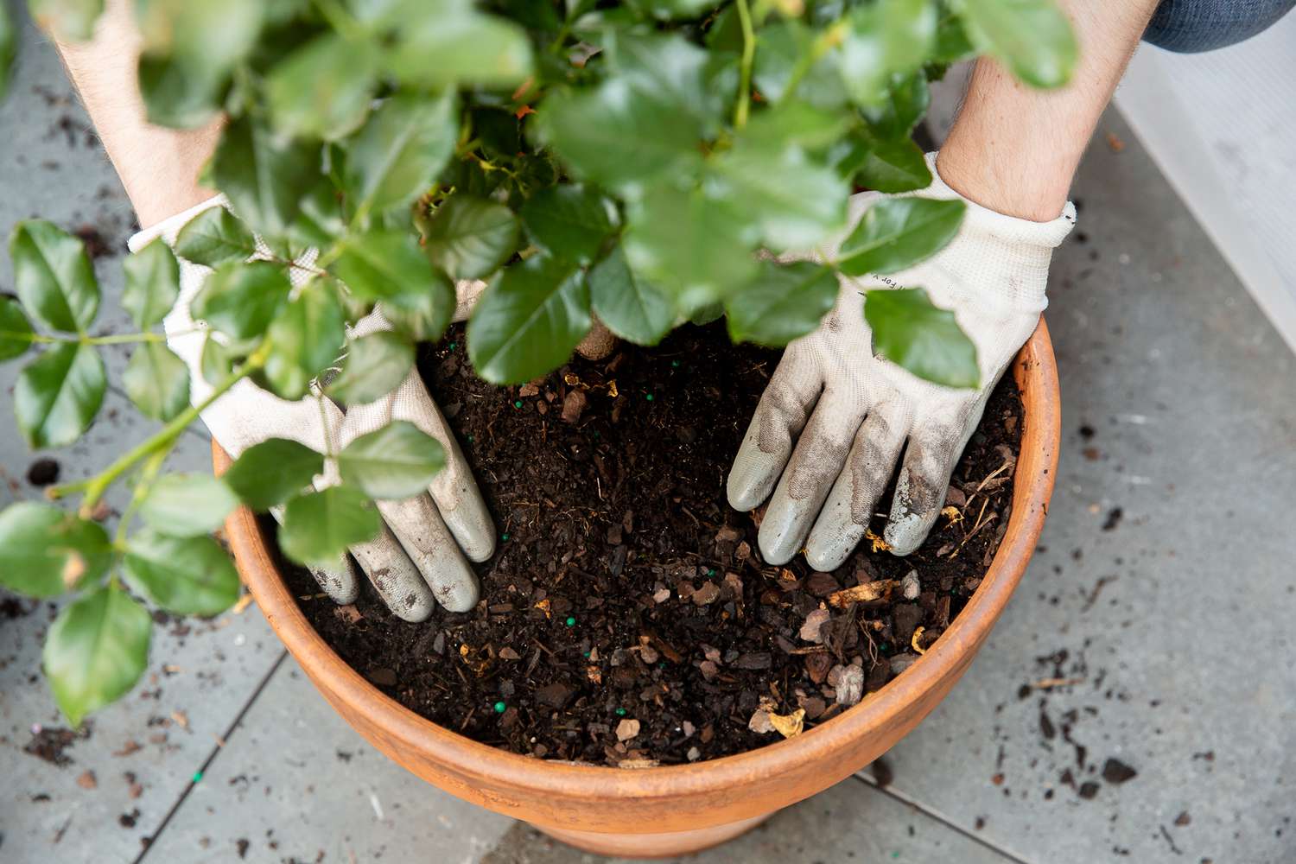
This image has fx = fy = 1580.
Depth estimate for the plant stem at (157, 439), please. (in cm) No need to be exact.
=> approximately 53 centimetres
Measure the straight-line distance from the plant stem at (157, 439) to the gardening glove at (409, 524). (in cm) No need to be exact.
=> approximately 27 centimetres
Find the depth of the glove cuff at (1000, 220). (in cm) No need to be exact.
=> approximately 79 centimetres
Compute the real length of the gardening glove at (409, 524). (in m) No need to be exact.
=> approximately 0.25 metres
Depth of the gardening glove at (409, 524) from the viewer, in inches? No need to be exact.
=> approximately 31 inches
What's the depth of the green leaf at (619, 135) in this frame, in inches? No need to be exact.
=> approximately 19 inches
